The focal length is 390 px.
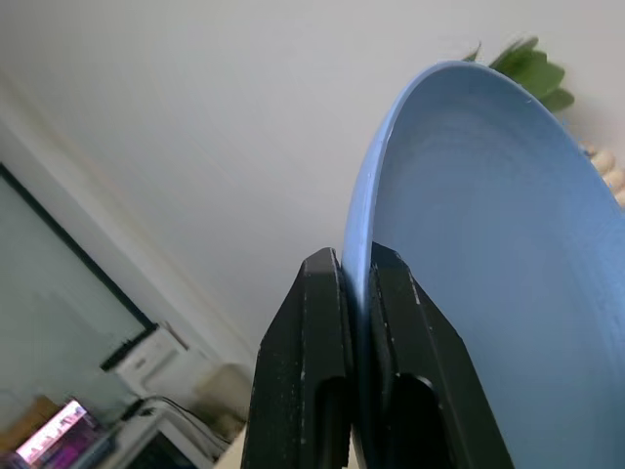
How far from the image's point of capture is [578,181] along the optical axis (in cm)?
19.3

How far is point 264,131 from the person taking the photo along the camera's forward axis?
0.88 m

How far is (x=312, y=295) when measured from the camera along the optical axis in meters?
0.07

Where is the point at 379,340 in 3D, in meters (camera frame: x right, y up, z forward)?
(0.012, -0.018, 0.065)

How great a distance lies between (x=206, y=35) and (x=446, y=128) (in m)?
0.82

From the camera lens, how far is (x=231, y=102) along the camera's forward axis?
87.8 cm

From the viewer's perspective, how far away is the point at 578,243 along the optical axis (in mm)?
193

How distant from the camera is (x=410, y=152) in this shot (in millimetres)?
130

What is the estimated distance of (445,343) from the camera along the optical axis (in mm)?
64

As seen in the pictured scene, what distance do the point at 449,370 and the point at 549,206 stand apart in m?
0.17

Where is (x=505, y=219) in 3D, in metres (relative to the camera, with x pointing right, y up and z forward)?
(0.089, 0.007, 0.174)

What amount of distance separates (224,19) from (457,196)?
0.79 meters

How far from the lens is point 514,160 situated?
18.0 centimetres

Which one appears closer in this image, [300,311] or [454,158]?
[300,311]

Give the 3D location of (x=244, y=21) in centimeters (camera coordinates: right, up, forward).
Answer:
(-12.7, 42.7, 76.5)

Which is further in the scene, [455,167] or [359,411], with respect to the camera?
[455,167]

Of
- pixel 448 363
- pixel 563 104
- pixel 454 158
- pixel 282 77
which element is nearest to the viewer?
pixel 448 363

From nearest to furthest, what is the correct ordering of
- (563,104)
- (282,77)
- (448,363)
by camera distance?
1. (448,363)
2. (563,104)
3. (282,77)

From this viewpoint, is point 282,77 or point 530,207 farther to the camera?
point 282,77

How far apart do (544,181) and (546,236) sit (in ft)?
0.09

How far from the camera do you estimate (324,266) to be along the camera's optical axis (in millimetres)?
78

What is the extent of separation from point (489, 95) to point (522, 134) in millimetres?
37
